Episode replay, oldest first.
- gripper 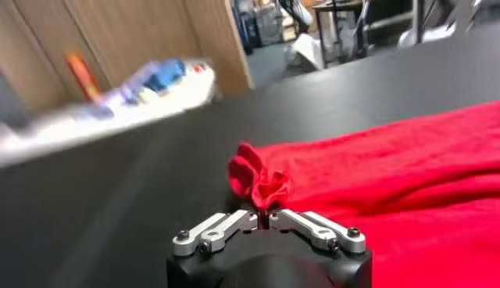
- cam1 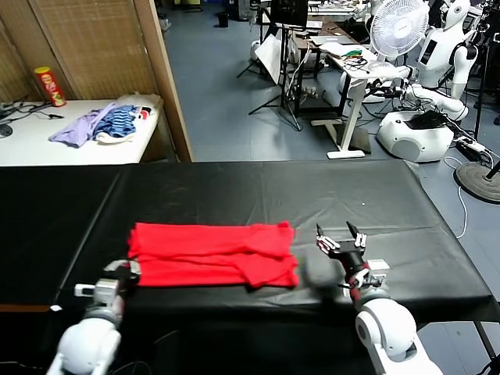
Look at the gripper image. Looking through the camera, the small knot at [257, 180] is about 261 mm away.
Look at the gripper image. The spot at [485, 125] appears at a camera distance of 276 mm.
